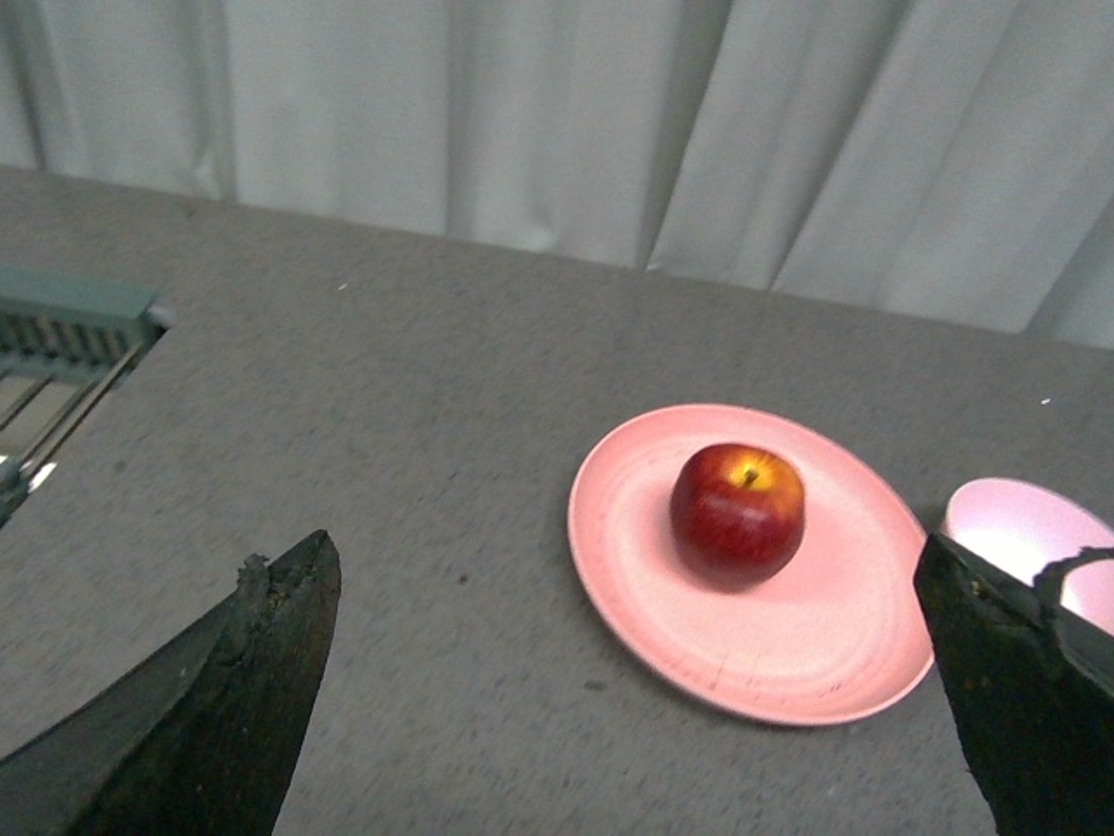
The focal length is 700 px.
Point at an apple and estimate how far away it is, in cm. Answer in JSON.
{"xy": [737, 500], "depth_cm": 37.3}
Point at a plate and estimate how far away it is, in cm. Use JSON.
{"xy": [822, 645], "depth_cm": 39.8}
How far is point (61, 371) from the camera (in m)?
0.563
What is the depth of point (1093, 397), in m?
0.640
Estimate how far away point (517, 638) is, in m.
0.378
